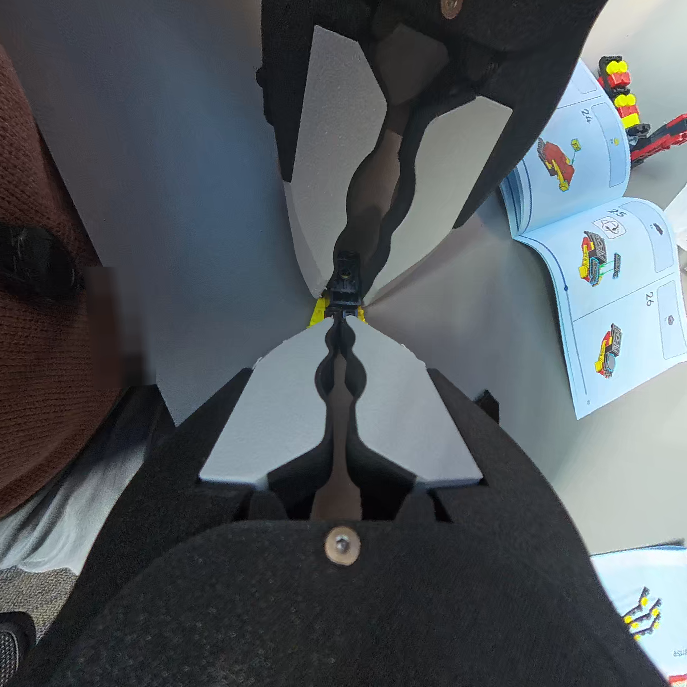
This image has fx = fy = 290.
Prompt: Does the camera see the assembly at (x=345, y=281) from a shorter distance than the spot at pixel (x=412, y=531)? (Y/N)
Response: N

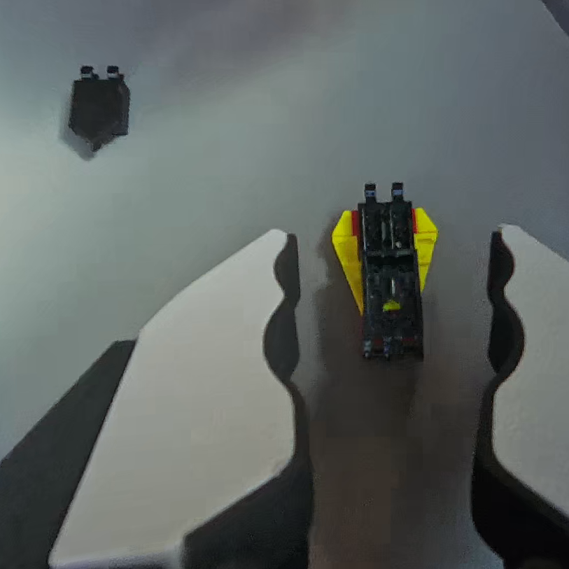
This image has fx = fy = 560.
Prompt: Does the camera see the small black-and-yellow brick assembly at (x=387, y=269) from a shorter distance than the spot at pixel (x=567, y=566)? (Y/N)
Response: N

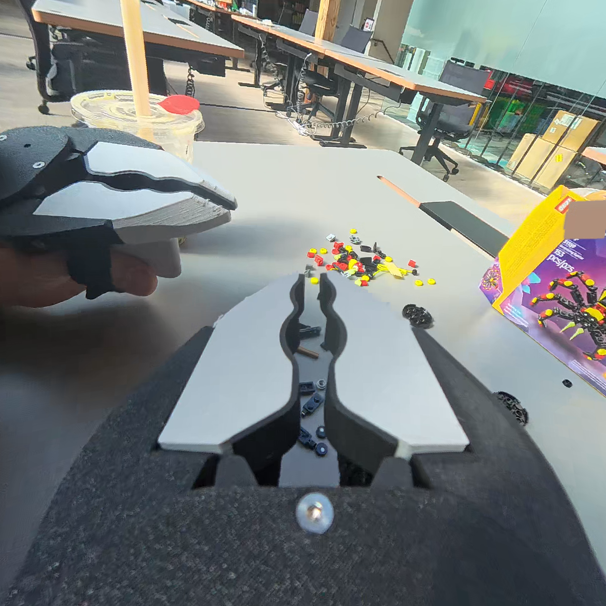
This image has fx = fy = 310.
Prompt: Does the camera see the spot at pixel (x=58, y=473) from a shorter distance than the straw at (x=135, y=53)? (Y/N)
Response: Y

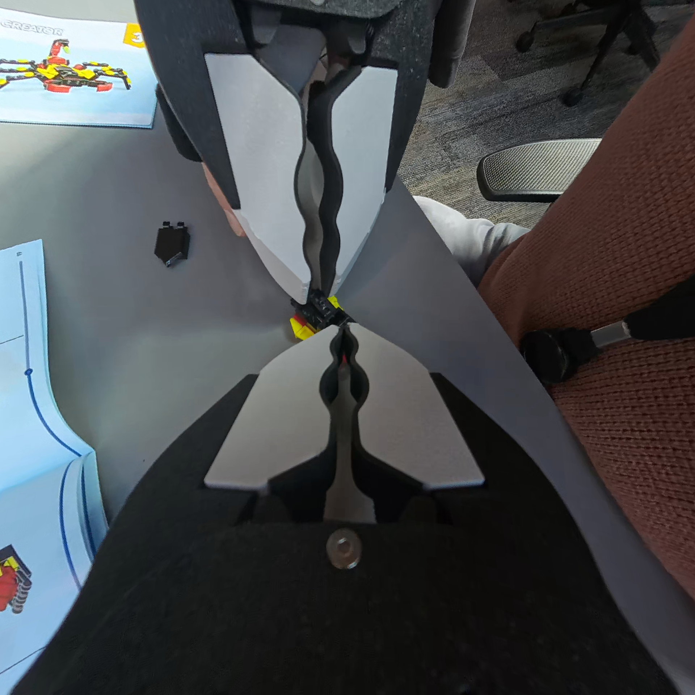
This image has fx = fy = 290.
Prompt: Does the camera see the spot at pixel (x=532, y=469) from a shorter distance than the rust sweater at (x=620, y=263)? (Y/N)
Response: Y

